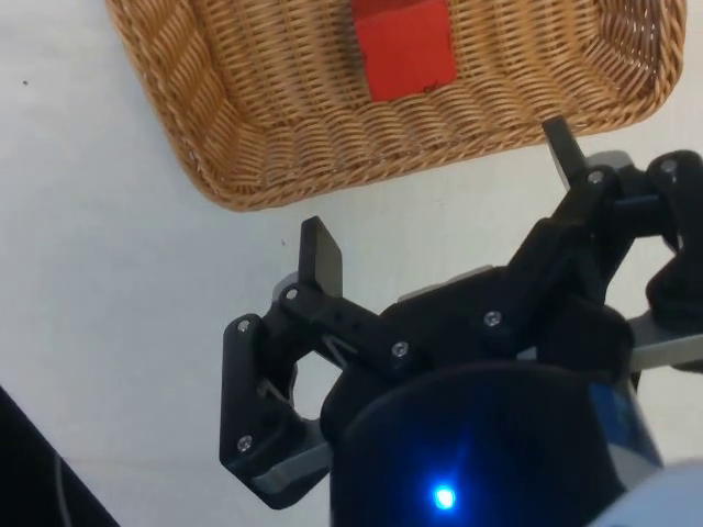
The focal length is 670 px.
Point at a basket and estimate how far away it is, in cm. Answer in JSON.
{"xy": [255, 82], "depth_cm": 42.9}
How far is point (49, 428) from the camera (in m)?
0.656
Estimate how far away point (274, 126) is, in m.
0.451
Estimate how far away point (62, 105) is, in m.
0.450
